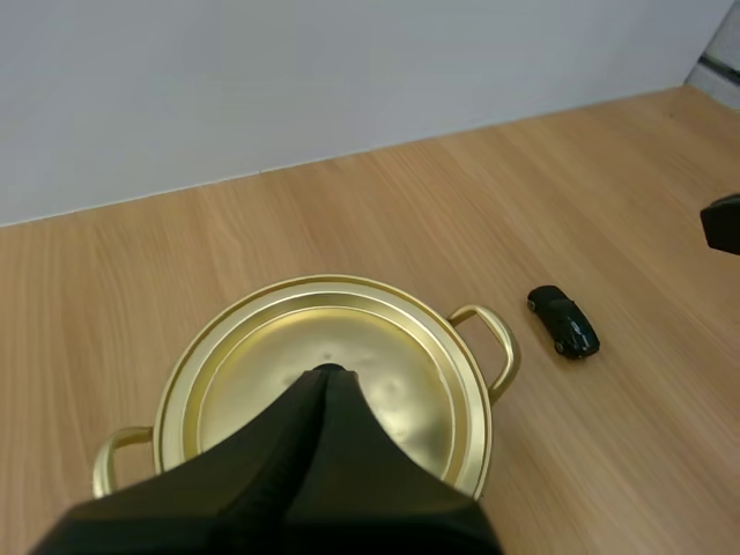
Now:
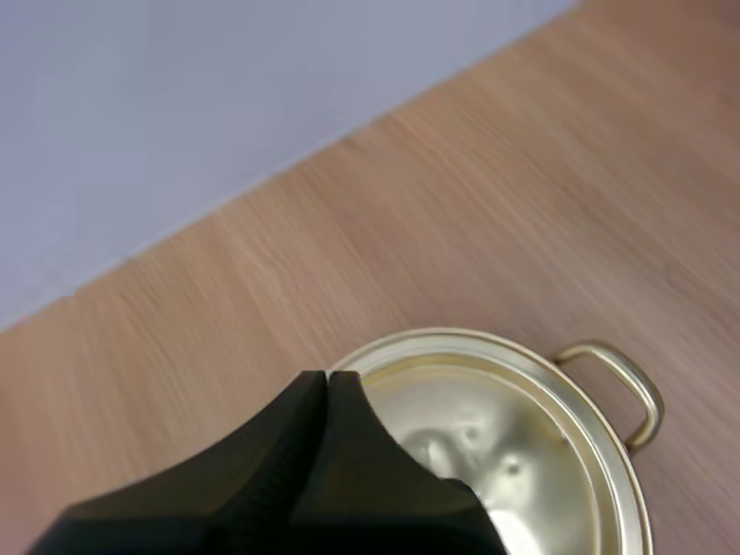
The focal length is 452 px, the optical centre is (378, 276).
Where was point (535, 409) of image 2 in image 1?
[426, 355]
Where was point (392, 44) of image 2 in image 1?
[383, 95]
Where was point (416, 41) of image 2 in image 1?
[403, 99]
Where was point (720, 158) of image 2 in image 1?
[620, 241]
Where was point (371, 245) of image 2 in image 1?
[327, 240]
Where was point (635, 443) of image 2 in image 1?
[499, 389]
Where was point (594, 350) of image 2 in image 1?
[480, 310]
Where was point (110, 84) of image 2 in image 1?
[155, 47]
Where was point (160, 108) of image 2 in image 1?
[187, 80]
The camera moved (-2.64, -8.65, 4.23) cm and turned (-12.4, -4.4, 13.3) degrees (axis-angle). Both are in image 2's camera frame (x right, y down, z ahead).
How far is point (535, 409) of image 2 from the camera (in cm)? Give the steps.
In image 1: (426, 355)
Lens distortion: small
Without the rotation = (426, 355) rotated by (12.4, 4.4, -13.3) degrees = (466, 240)
Shift in y = 240 - 409 = -169 px
Pixels from centre = 240 - 276 = -36 px
Depth = (focal length * move down - pixels from centre * move ahead) / shift = (452 * (-8.65) - (-36) * 4.23) / (-169) = (-3909.8 - (-152.28)) / (-169) = -3757.52 / (-169) = 22.2 cm
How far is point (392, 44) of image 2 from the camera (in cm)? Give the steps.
In image 1: (383, 95)
Lens distortion: small
Without the rotation = (383, 95) rotated by (12.4, 4.4, -13.3) degrees = (361, -31)
Shift in y = -31 - 44 = -75 px
Pixels from centre = -31 - 276 = -307 px
Depth = (focal length * move down - pixels from centre * move ahead) / shift = (452 * (-8.65) - (-307) * 4.23) / (-75) = (-3909.8 - (-1298.61)) / (-75) = -2611.19 / (-75) = 34.8 cm
